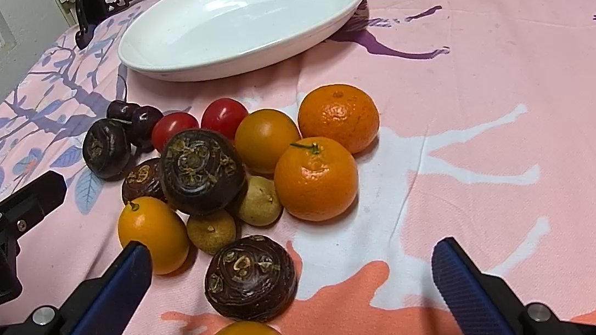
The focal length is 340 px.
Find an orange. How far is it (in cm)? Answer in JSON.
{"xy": [315, 175], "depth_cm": 14.9}
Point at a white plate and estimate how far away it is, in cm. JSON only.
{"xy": [232, 22], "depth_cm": 34.0}
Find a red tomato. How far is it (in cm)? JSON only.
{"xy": [223, 113], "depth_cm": 20.3}
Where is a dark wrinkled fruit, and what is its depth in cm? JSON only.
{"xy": [251, 282], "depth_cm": 13.0}
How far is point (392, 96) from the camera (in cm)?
22.0
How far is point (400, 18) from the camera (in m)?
0.288
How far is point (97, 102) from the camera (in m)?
0.289
